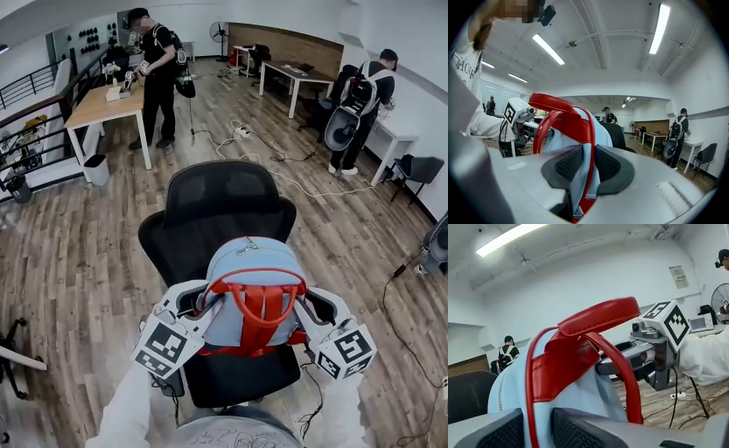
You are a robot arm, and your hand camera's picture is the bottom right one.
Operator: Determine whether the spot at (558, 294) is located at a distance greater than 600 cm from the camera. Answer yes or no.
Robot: no
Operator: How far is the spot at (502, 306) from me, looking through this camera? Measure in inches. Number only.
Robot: 104.6
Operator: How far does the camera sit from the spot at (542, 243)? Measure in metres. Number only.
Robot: 2.315
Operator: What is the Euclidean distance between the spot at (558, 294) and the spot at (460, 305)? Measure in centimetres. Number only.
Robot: 225.7
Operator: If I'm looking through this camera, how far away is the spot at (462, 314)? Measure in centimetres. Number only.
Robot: 177.7
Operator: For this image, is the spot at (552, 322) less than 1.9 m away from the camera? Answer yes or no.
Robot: no
